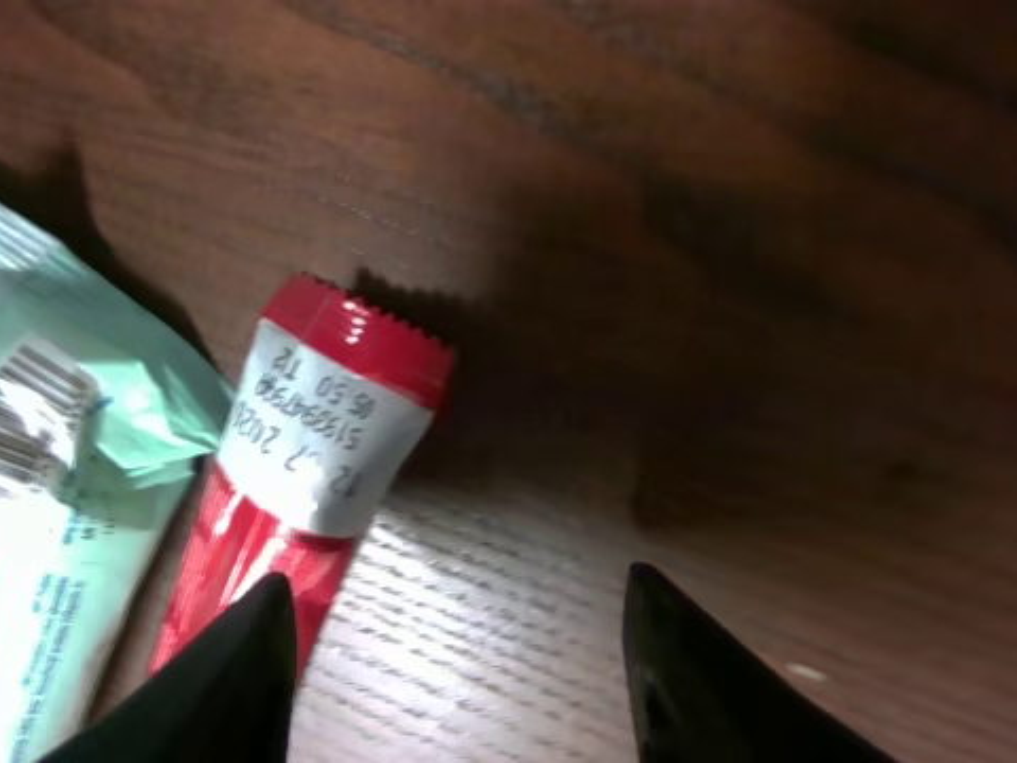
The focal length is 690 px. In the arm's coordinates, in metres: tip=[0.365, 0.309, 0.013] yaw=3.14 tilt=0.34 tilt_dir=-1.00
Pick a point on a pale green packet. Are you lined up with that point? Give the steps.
Pale green packet: pixel (26, 420)
Where the gripper would land: (471, 567)
Offset right in the picture ≈ -0.065 m
Offset up in the picture ≈ 0.027 m
Picture right, in the arm's axes = (cos(yaw), sin(yaw)) = (cos(3.14), sin(3.14)) = (-1.000, 0.002)
Picture up, in the arm's axes = (-sin(yaw), cos(yaw)) = (-0.002, -1.000)
Move = offset right × picture right + offset up × picture up = -0.065 × (-1.000, 0.002) + 0.027 × (-0.002, -1.000) = (0.065, -0.027) m
Target = tip + move = (0.365, 0.309) + (0.065, -0.027) = (0.430, 0.282) m
Distance to move = √(0.065² + (-0.027)²) = 0.070 m
Lined up (within 0.02 m)? 0.070 ≥ 0.02, so no
